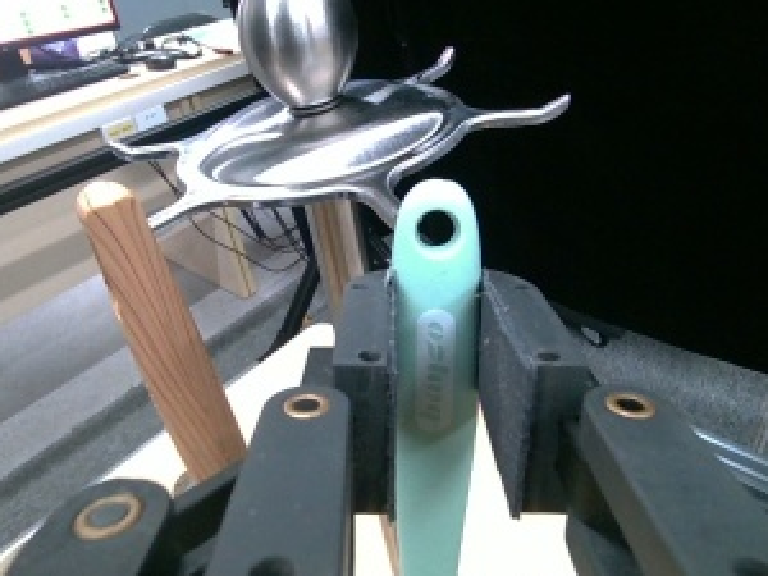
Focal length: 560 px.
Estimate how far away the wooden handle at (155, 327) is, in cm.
13.8
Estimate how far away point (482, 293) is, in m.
0.105
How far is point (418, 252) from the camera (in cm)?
9.9
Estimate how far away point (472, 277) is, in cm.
10.2
